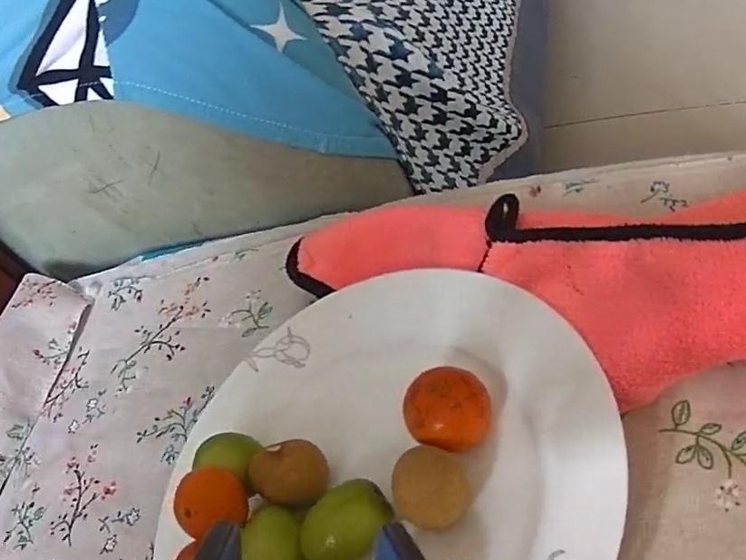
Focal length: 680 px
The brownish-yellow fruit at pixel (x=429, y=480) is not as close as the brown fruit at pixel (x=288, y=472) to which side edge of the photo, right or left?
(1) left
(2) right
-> 1
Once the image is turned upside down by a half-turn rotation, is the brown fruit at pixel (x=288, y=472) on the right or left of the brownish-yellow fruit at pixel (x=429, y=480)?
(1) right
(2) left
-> 1
